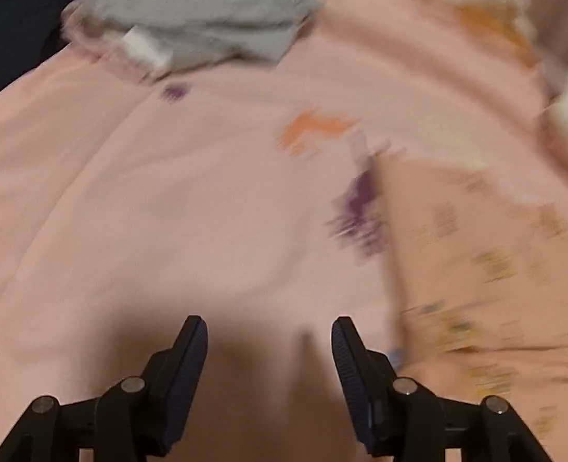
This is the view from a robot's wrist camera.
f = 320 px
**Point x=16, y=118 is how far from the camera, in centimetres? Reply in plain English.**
Looking through the camera, point x=16, y=118 is about 18.9 cm away.

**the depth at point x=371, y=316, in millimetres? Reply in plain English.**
The depth of point x=371, y=316 is 160 mm.

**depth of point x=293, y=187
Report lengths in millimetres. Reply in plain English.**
Point x=293, y=187 sits 203 mm from the camera.

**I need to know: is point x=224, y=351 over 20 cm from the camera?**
Nope.

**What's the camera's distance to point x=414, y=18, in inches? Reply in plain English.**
Measured from the camera, point x=414, y=18 is 14.1 in away.

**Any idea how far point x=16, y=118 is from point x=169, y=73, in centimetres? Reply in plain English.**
The vector from point x=16, y=118 to point x=169, y=73 has a length of 14.7 cm.

